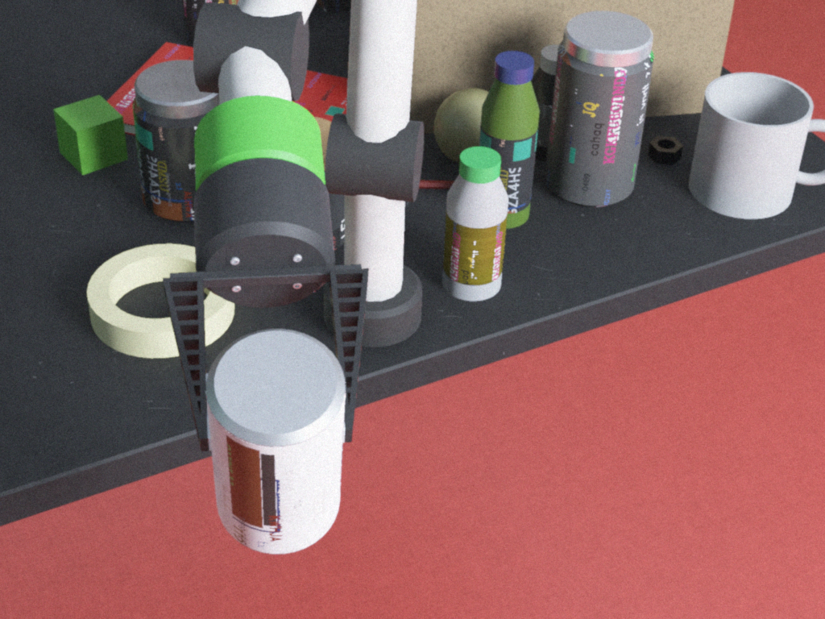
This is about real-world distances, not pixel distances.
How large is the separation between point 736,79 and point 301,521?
2.168ft

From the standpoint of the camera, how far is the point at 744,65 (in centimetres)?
287.2

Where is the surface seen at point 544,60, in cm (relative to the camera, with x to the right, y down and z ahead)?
(11.2, -21.2, 121.0)

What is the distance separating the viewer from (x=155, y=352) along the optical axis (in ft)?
3.397

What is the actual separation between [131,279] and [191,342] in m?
0.359

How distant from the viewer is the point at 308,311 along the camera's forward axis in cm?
108.6

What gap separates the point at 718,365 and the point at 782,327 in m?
0.150

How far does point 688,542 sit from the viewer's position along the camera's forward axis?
1871 millimetres

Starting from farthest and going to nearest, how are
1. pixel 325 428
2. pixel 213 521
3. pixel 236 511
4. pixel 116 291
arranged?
pixel 213 521 → pixel 116 291 → pixel 236 511 → pixel 325 428

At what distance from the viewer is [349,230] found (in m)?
1.013

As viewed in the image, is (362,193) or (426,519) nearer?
(362,193)

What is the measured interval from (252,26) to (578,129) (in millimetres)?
378

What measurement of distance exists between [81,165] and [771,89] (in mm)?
591

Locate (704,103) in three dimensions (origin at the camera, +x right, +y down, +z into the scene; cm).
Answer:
(24.2, -17.1, 118.2)

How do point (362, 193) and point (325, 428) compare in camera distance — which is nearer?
point (325, 428)

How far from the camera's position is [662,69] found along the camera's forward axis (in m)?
1.294

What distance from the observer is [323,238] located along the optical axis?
2.545 feet

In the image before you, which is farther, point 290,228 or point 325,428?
point 290,228

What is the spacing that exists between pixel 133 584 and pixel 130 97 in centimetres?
73.3

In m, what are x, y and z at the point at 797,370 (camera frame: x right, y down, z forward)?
(0.580, 0.092, 2.146)

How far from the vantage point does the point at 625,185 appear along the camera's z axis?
47.12 inches

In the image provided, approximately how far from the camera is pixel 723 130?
1.162m

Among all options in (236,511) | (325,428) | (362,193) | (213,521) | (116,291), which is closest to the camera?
(325,428)
